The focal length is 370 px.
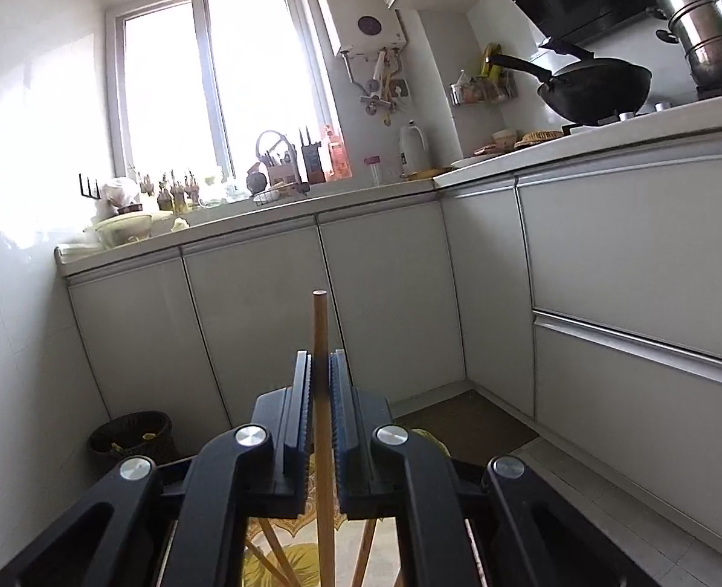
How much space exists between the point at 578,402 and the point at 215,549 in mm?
891

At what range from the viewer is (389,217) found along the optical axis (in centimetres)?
111.2

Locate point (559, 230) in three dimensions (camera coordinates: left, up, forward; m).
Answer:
(-0.417, 0.124, 0.690)

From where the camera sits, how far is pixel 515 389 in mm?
990

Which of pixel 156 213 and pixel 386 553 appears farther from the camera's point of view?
pixel 156 213

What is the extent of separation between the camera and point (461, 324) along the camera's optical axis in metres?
1.230

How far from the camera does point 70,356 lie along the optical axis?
32.08 inches

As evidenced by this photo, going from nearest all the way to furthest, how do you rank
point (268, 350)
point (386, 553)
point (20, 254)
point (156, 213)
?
point (386, 553), point (20, 254), point (268, 350), point (156, 213)

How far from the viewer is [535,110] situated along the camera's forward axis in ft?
4.055

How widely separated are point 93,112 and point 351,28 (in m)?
1.234

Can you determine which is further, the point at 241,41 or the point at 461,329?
the point at 241,41

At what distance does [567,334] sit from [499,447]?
42.6 centimetres

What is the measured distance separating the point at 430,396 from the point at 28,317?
1.248 metres

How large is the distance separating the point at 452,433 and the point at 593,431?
0.490m

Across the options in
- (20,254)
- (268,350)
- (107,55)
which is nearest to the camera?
(20,254)

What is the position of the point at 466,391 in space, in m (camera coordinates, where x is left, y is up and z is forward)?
(-0.390, -0.358, 1.297)

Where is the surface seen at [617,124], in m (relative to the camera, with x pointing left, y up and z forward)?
(-0.417, 0.254, 0.442)

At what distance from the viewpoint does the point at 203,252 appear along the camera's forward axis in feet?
3.204

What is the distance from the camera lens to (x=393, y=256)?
3.716 ft

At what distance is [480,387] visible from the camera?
124.1 centimetres

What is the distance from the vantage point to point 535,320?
0.843 m

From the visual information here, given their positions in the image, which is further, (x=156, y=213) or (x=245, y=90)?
(x=245, y=90)

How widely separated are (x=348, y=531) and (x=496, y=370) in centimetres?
77.7
